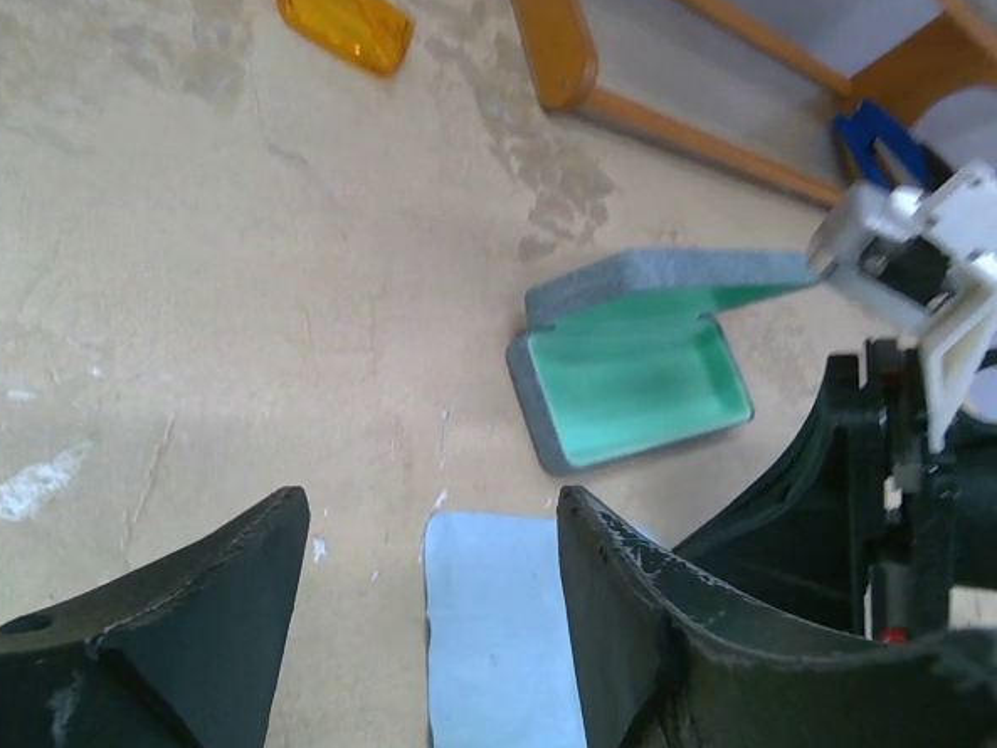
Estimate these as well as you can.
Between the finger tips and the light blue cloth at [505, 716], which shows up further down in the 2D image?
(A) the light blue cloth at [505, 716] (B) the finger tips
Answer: (A) the light blue cloth at [505, 716]
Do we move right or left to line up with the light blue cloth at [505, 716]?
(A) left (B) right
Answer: (B) right
